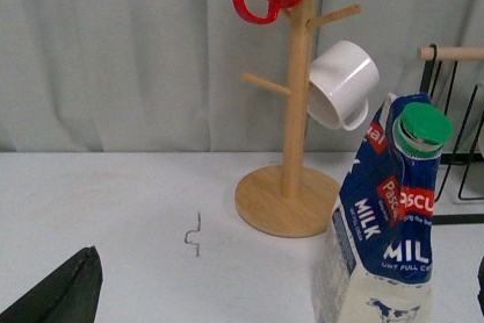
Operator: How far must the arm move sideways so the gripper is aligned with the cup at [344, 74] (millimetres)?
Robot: right 97
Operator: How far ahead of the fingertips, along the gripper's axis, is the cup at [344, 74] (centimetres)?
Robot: 36.7
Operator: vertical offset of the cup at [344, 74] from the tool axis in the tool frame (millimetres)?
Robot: down 94
